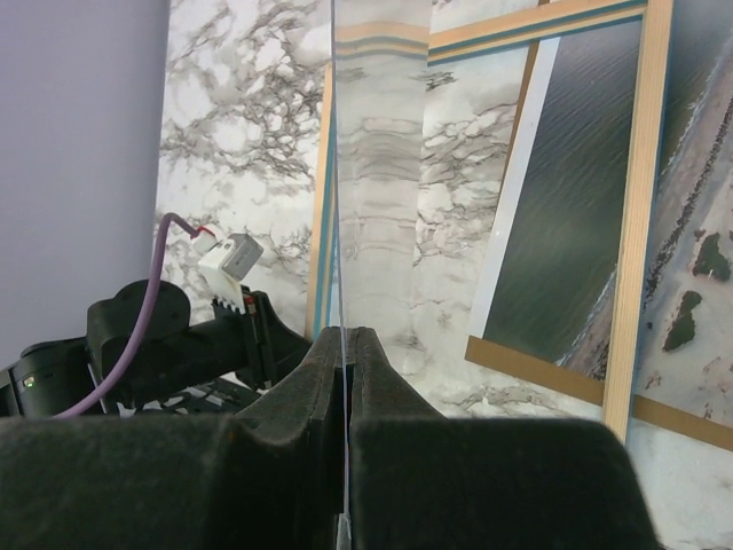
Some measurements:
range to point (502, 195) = 40 cm.
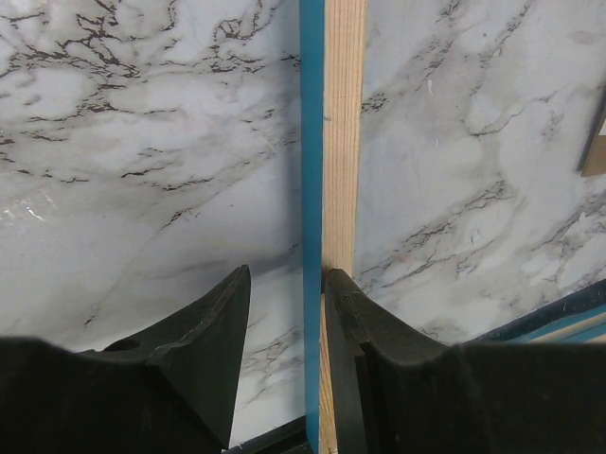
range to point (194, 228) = 14 cm.
